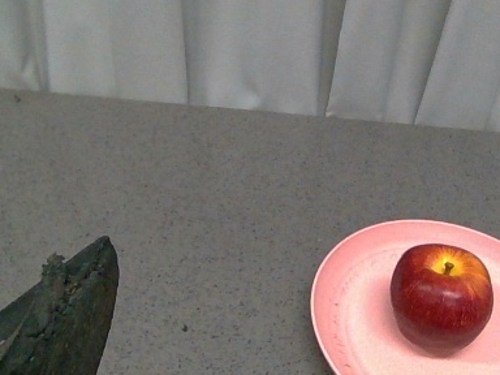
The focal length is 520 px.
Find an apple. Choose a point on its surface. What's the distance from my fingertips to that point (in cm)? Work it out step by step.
Where the fingertips would meet: pixel (334, 256), depth ≈ 10.2 cm
Apple: pixel (440, 284), depth ≈ 38.3 cm
Ahead = object depth - fingertip depth = 38.3 - 10.2 = 28.1 cm
Right of the fingertips ≈ 10.7 cm
Down from the fingertips ≈ 7.2 cm
Distance = sqrt(ahead^2 + right^2 + down^2) = sqrt(28.1^2 + 10.7^2 + 7.2^2) = 30.9 cm
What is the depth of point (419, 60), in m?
0.70
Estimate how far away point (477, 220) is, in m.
0.57
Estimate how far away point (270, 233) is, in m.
0.53
